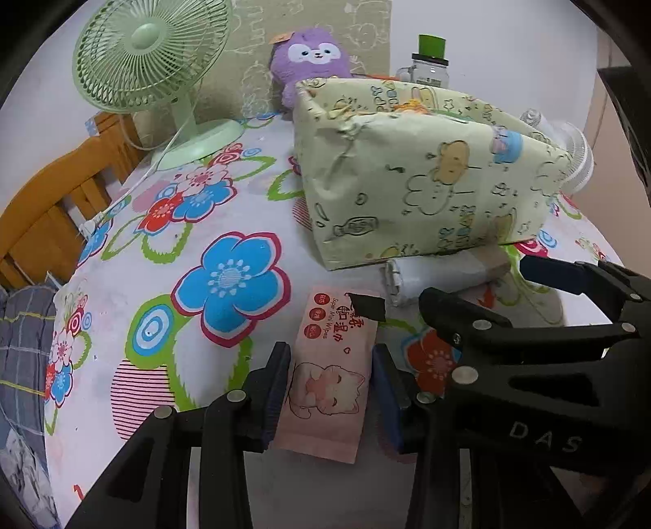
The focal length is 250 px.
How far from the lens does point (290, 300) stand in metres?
0.150

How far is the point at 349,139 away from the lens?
8.4 cm

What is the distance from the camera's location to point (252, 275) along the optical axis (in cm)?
16.4

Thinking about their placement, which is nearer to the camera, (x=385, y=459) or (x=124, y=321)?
(x=385, y=459)

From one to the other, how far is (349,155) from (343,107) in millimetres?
154

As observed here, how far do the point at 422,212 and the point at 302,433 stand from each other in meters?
0.125

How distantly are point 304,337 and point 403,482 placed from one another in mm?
90

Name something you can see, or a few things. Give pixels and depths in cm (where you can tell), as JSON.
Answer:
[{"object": "pink wipes pack", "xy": [329, 378], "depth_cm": 11.1}, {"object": "green fan", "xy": [152, 61]}, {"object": "flowered cloth", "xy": [228, 280], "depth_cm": 16.1}, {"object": "wooden chair", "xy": [49, 212]}]

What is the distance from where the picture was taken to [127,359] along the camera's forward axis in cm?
12.3

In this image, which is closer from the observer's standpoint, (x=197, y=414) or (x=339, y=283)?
(x=197, y=414)

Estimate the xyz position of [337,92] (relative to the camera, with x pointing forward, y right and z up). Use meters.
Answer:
(0.180, 0.009, 0.177)

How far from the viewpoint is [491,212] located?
0.132 m

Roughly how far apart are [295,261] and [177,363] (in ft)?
0.336

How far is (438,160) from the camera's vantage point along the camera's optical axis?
9.6 cm

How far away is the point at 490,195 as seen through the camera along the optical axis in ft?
0.393

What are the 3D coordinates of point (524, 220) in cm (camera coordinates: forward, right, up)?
(14.5, 15.3, 5.0)

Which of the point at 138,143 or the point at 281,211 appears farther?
the point at 138,143

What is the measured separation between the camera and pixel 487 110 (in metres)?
0.170
